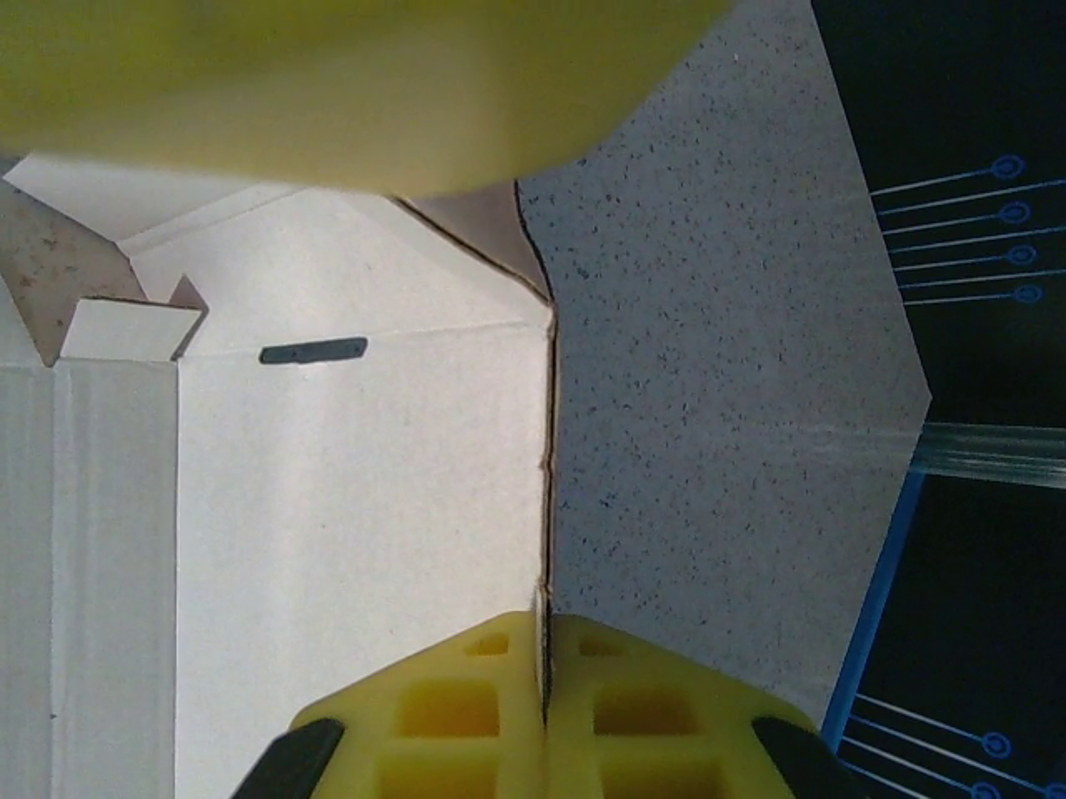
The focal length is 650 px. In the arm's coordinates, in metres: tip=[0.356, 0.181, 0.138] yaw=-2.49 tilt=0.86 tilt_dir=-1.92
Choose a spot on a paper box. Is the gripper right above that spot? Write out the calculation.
Paper box: pixel (275, 465)
Going straight down, the gripper lands at: (255, 529)
Offset right in the image ≈ 0.004 m
Offset up in the image ≈ 0.017 m
Image right, in the arm's axes = (cos(yaw), sin(yaw)) = (cos(-2.49), sin(-2.49)) = (-0.795, -0.606)
Image up, in the arm's axes = (-sin(yaw), cos(yaw)) = (0.606, -0.795)
Move = offset right · image right + offset up · image up = 0.004 · (-0.795, -0.606) + 0.017 · (0.606, -0.795) = (0.007, -0.016) m
New position = tip + move = (0.356, 0.181) + (0.007, -0.016) = (0.363, 0.165) m
Length of the move = √(0.007² + (-0.016)²) = 0.017 m
Lined up (within 0.02 m)? 0.017 < 0.02, so yes
